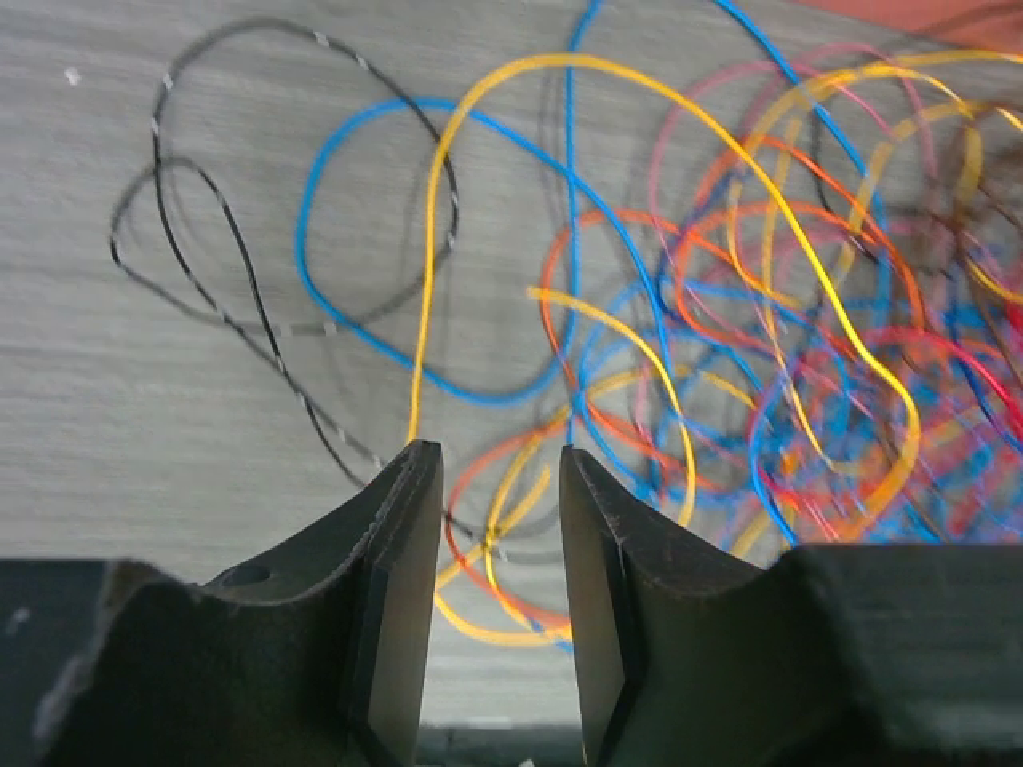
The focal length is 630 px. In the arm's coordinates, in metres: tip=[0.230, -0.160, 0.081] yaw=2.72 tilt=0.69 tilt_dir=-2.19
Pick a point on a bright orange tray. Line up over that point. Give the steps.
Bright orange tray: pixel (996, 32)
Going straight down, the gripper lands at: (468, 401)
Gap right in the image ~ 0.163 m
Gap up in the image ~ 0.118 m
Image right, in the arm's axes = (cos(yaw), sin(yaw)) = (cos(2.72), sin(2.72)) = (-0.912, 0.409)
Image up, in the arm's axes = (-sin(yaw), cos(yaw)) = (-0.409, -0.912)
Move = gap right * image right + gap up * image up = 0.163 * (-0.912, 0.409) + 0.118 * (-0.409, -0.912) = (-0.197, -0.041) m
Goal = tip + move = (0.230, -0.160) + (-0.197, -0.041) = (0.033, -0.201) m
Length of the move = sqrt((-0.197)**2 + (-0.041)**2) = 0.201 m
Lined up before the move (within 0.02 m)? 0.201 >= 0.02, so no
